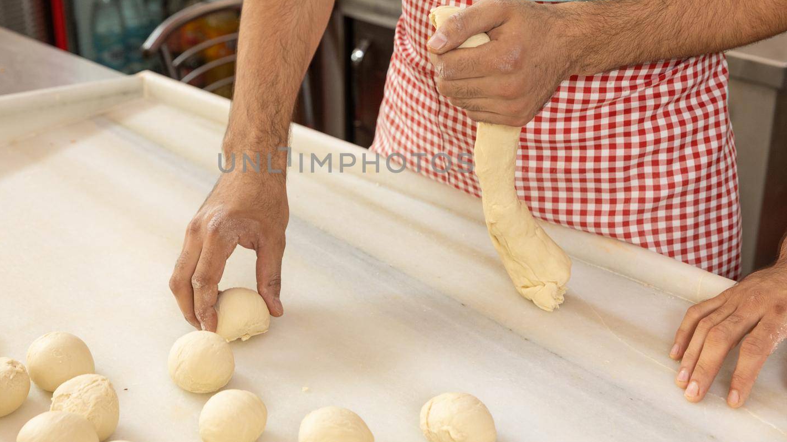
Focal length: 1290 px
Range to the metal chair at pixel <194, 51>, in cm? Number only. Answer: 190.8
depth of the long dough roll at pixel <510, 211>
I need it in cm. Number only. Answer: 123.8
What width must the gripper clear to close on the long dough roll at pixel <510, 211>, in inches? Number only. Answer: 1.5
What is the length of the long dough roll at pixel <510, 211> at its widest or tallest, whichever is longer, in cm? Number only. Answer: 30.7
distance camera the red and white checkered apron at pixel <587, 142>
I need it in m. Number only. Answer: 1.353
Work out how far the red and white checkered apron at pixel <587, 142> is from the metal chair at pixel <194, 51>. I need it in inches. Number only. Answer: 29.3
